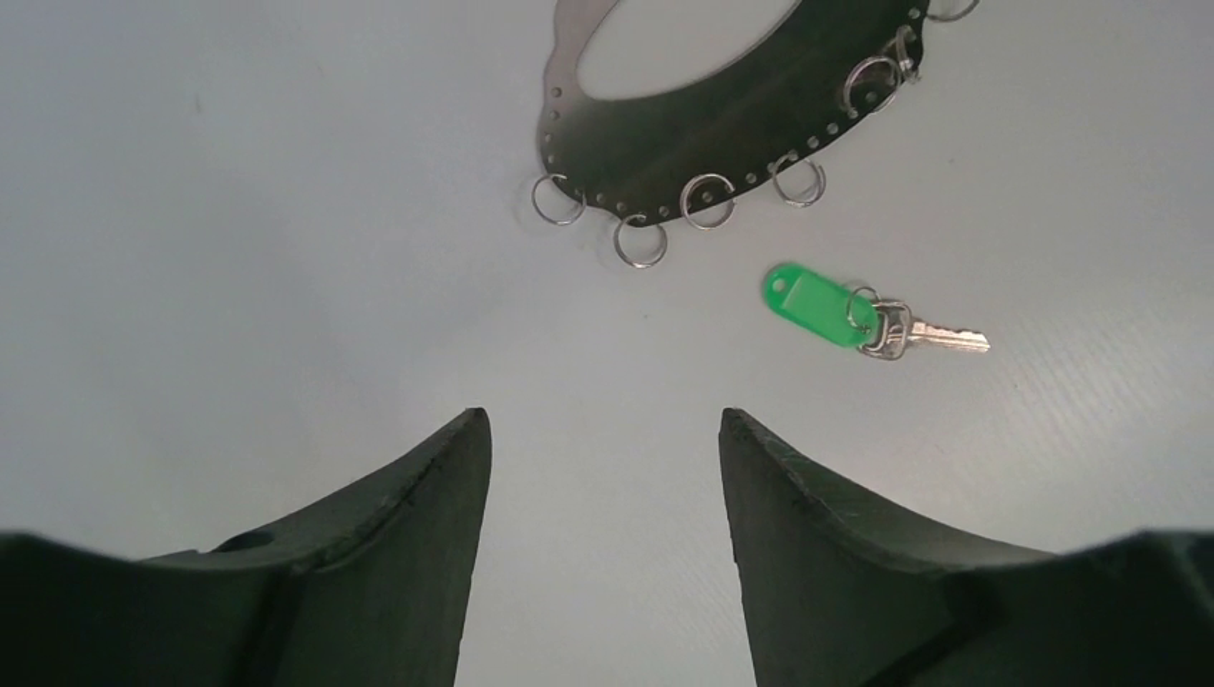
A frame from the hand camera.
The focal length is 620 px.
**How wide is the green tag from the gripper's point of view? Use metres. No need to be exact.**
Around 0.02 meters

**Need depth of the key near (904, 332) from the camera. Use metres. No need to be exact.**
Around 0.26 meters

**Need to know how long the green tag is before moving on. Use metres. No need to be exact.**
Around 0.05 meters

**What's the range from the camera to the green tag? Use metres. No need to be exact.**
Around 0.26 meters

